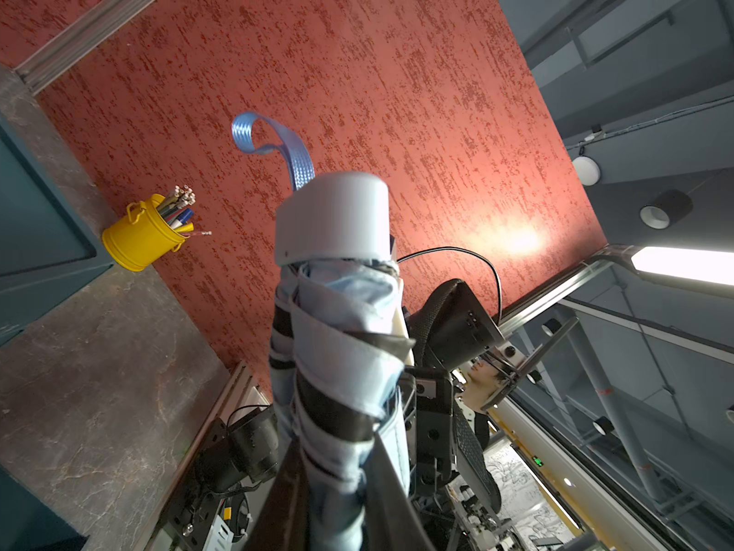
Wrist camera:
Operator: is pixel (130, 230) more distant from the lens than pixel (115, 110)
Robot: No
Operator: In this picture, how far from the camera is pixel (80, 192)? Use a full sentence.
Robot: Pixel (80, 192) lies at roughly 20.6 in from the camera.
Operator: Range to pixel (243, 323)? Use a full sentence.
Robot: In this image, the depth of pixel (243, 323) is roughly 29.2 in.
